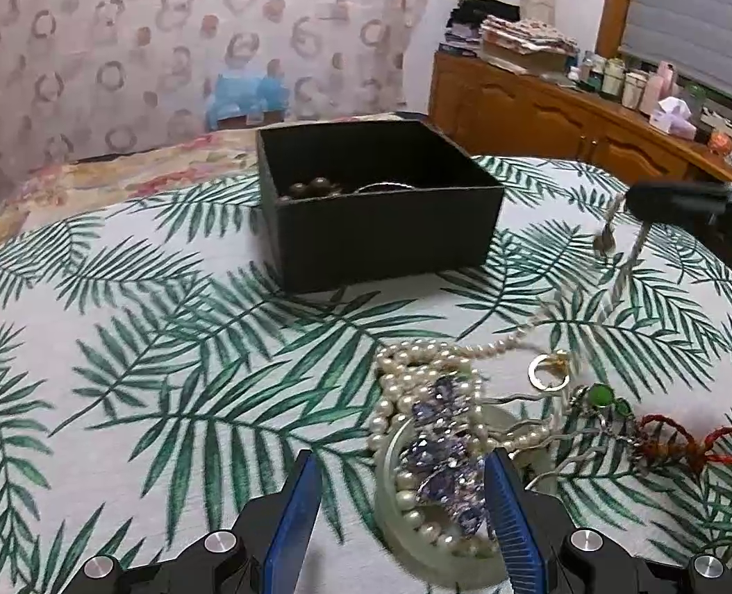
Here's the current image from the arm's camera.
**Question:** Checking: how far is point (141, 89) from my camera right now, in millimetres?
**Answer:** 1617 millimetres

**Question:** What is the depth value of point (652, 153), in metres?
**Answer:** 1.065 metres

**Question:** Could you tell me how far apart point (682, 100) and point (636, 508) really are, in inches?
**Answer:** 58.8 inches

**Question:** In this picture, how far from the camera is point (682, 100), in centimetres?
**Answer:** 102.8 centimetres

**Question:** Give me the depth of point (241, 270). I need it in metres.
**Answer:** 0.250 metres

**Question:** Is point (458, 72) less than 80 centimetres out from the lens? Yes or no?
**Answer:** No

